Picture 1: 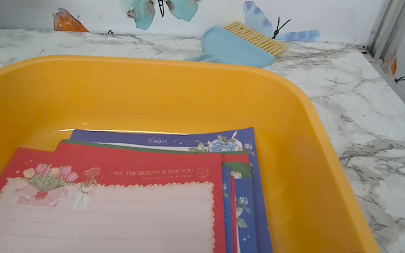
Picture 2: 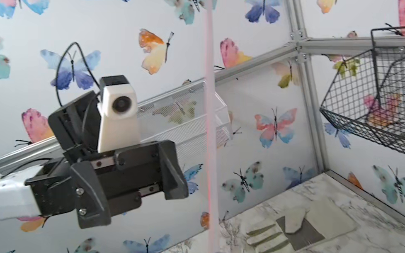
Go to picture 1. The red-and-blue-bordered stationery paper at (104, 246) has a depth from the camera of 18.3 cm.
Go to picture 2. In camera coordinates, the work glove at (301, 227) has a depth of 72.1 cm.
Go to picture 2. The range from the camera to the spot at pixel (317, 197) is 80.5 cm.
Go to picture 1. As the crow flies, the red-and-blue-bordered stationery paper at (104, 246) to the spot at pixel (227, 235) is 8.1 cm.
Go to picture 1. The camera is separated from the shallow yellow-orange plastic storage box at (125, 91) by 23.1 cm.
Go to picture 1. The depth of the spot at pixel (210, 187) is 21.5 cm.
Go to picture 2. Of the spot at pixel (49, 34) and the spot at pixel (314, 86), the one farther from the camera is the spot at pixel (314, 86).
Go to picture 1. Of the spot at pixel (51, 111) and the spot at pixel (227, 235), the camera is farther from the spot at pixel (51, 111).
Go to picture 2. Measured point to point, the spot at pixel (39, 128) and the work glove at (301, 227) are 70.9 cm apart.
